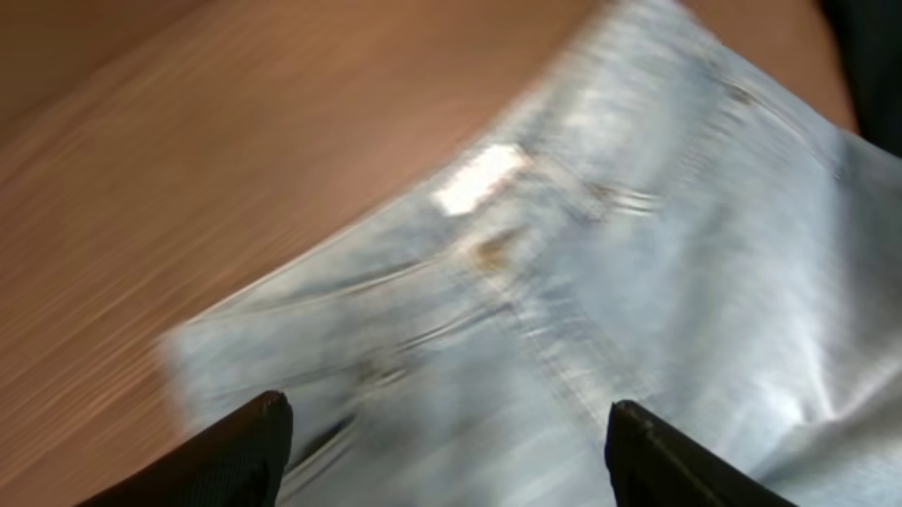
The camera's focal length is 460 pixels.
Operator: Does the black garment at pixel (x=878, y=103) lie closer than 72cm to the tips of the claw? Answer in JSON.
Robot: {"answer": true}
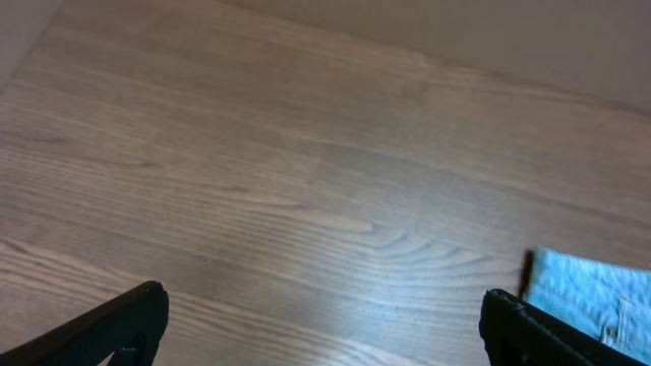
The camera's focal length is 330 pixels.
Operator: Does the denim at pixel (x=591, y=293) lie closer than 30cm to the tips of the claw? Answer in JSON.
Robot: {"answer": false}
